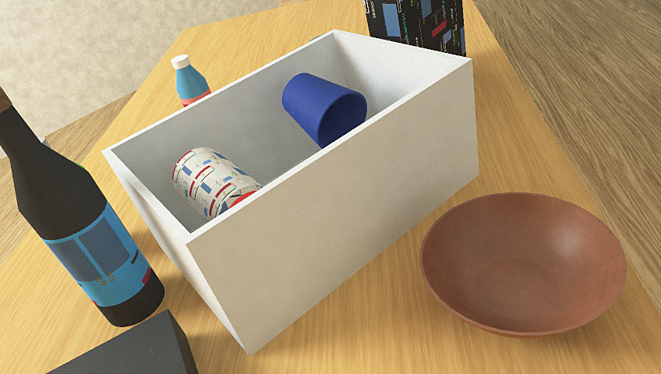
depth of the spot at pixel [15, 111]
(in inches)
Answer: The distance between the lens and the spot at pixel [15, 111] is 18.3 in.
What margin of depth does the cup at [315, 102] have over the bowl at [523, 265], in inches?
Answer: The distance from the camera to the cup at [315, 102] exceeds that to the bowl at [523, 265] by 3.5 in.
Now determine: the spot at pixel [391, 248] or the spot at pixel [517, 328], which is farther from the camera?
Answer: Comparing the spot at pixel [517, 328] and the spot at pixel [391, 248], the more distant object is the spot at pixel [391, 248].
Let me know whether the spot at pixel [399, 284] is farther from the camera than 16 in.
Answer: Yes.
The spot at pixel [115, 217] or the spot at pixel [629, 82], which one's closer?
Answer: Between the spot at pixel [629, 82] and the spot at pixel [115, 217], the one closer to the camera is the spot at pixel [115, 217].
